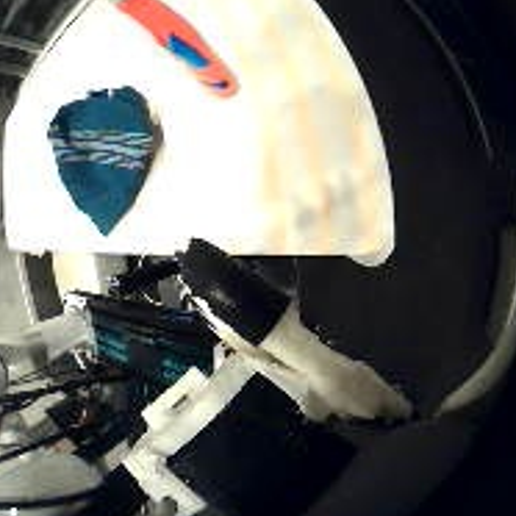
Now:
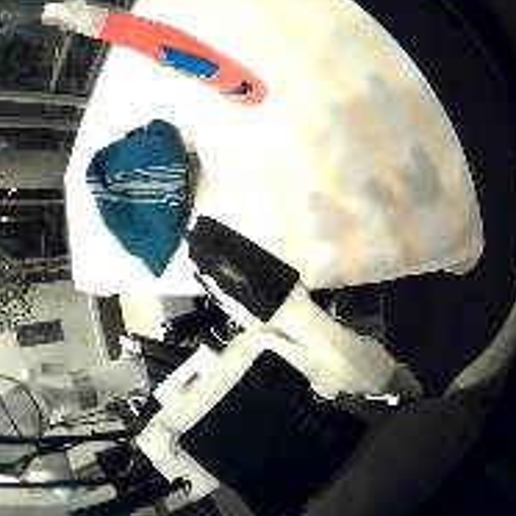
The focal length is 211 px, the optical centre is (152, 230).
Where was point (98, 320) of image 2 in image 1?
[26, 279]
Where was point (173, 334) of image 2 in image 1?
[120, 289]
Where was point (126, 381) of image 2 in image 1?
[72, 334]
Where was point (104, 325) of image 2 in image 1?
[31, 284]
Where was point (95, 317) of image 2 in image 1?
[23, 276]
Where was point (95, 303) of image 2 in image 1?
[23, 261]
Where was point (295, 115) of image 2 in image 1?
[259, 115]
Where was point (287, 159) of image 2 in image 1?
[243, 149]
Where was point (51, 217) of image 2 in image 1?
out of view
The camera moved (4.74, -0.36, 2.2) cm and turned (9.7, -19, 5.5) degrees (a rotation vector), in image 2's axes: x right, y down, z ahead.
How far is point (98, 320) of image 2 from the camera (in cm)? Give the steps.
Match in image 1: (26, 279)
Lens distortion: too large to triangulate
Depth ≈ 289.6 cm
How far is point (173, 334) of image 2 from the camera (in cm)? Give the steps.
Match in image 1: (120, 289)
Lens distortion: too large to triangulate
Depth ≈ 41.1 cm
